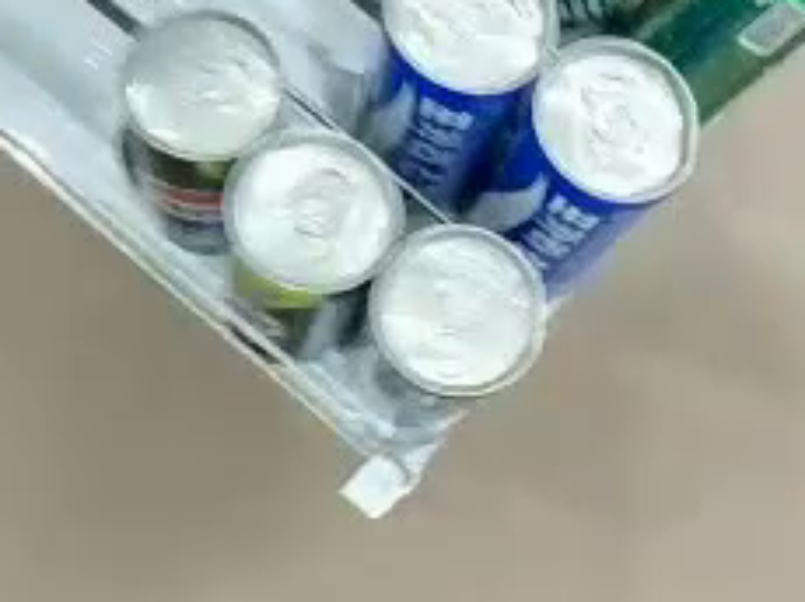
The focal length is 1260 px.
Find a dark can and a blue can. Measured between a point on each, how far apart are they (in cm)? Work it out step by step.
Dark can: at (204, 85), depth ≈ 37.9 cm
Blue can: at (470, 15), depth ≈ 36.2 cm
Offset in the image plane ≈ 8.3 cm
Depth offset = 37.9 - 36.2 = 1.7 cm
Straight-line distance = √(offset in the image plane² + depth offset²) = √(8.3² + 1.7²) = 8.5 cm
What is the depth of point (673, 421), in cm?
49.2
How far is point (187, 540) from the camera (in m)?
0.489
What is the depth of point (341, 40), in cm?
50.3
